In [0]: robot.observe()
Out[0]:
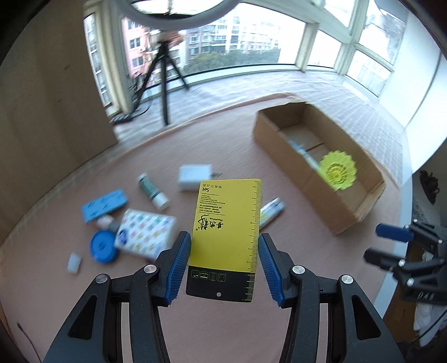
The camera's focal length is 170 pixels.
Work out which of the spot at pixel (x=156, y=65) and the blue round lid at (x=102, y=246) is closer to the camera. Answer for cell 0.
The blue round lid at (x=102, y=246) is in front.

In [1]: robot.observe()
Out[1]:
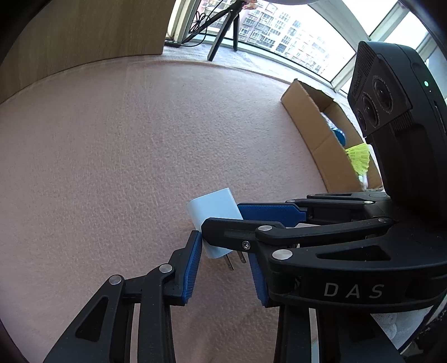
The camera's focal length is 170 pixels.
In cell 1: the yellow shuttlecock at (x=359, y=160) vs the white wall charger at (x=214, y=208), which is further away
My answer is the yellow shuttlecock.

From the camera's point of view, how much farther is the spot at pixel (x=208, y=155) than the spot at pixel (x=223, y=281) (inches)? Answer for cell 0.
My estimate is 8.4 inches.

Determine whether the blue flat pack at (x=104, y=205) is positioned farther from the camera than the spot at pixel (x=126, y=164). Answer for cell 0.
Nope

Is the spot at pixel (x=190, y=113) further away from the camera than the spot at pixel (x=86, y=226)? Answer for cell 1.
Yep

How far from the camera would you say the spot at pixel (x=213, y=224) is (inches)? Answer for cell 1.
Its depth is about 4.0 inches.

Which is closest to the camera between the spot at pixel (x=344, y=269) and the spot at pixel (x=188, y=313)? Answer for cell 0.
Looks like the spot at pixel (x=188, y=313).

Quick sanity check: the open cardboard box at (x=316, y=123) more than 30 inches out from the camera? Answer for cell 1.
Nope

